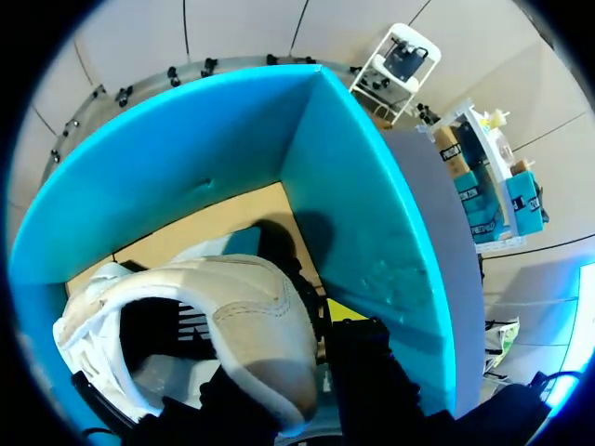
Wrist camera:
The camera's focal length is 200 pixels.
Of the two, point (384, 225) and point (332, 276), the farther is point (332, 276).
Depth-wise, of the blue shoebox at (363, 224) and point (252, 75), the nearer is point (252, 75).
The distance from the camera to point (300, 224) exceeds that to point (429, 279) by 12.2 cm.
